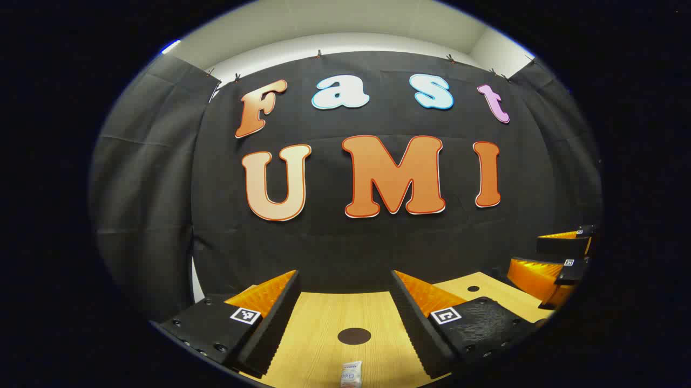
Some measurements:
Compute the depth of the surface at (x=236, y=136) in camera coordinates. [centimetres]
67.4 cm.
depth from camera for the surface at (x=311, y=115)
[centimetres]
66.2 cm.
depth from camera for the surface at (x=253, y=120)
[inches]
26.6 in.
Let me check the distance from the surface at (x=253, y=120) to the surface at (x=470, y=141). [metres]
1.022 m.
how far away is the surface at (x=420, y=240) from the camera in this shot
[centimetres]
64.3 cm.
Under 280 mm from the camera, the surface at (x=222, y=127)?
No.
